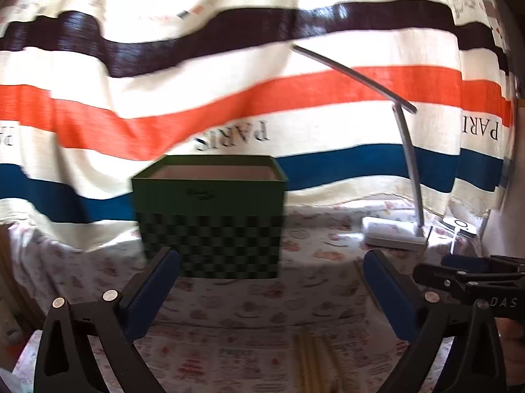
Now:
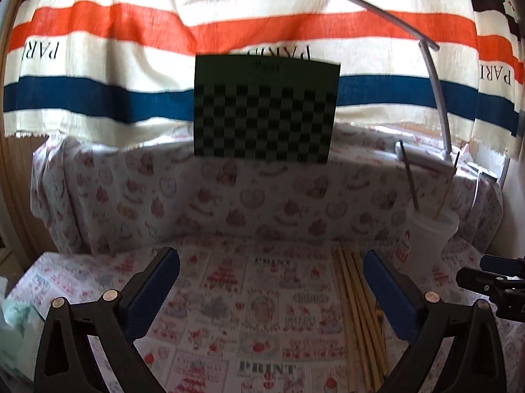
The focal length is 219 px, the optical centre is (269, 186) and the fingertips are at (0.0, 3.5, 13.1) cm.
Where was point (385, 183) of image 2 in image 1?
[345, 277]
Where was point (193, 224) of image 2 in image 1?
[162, 317]
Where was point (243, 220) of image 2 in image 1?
[206, 316]
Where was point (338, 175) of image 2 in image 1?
[293, 278]
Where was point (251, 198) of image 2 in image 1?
[210, 301]
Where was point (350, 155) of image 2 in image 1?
[308, 251]
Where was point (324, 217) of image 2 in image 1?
[284, 309]
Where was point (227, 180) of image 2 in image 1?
[186, 286]
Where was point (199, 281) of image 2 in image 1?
[171, 372]
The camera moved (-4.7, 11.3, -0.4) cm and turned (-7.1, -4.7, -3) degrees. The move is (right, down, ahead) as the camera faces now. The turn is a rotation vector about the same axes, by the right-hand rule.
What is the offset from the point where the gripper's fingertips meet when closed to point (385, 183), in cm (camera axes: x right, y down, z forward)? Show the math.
Same point in image 1: (345, 277)
Lens distortion: too large to triangulate
Estimated depth ≈ 31.0 cm
Right of the camera ≈ 18.2 cm
Down from the camera ≈ -0.5 cm
Offset = (right, down, depth) - fingertips = (18.2, -0.5, 31.0) - (0.0, 3.5, 13.1) = (18.2, -4.0, 17.9) cm
Would closing now pinch that exact spot? no
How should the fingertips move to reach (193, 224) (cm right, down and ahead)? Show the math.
Same point in image 1: (162, 317)
Lens distortion: too large to triangulate
Estimated depth ≈ 33.0 cm
Right of the camera ≈ -12.0 cm
Down from the camera ≈ 6.1 cm
Offset = (right, down, depth) - fingertips = (-12.0, 6.1, 33.0) - (0.0, 3.5, 13.1) = (-12.0, 2.6, 19.9) cm
Would closing now pinch that exact spot? no
